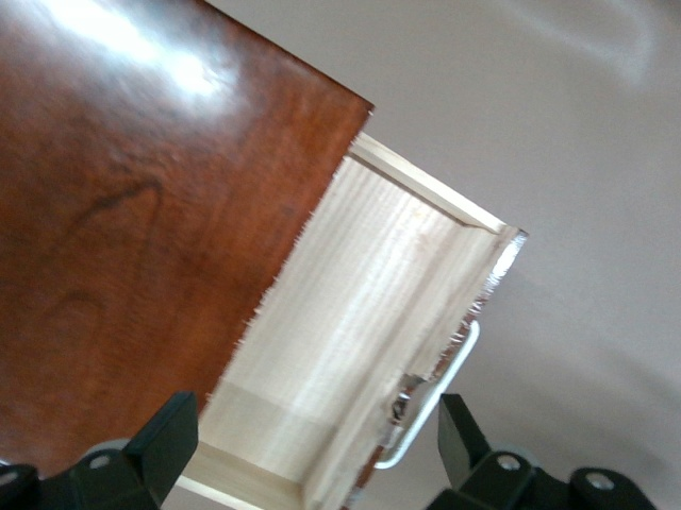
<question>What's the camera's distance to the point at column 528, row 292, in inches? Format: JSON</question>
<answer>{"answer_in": 20.3}</answer>
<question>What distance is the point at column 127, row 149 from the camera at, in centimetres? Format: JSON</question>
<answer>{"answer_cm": 26.1}</answer>
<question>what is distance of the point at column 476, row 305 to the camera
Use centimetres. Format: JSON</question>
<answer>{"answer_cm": 32.0}</answer>
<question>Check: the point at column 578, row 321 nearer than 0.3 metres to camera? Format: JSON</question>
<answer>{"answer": false}</answer>
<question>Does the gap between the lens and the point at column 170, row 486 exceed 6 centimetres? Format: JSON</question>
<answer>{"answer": true}</answer>
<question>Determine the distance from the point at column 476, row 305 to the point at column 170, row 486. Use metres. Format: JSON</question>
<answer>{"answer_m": 0.250}</answer>
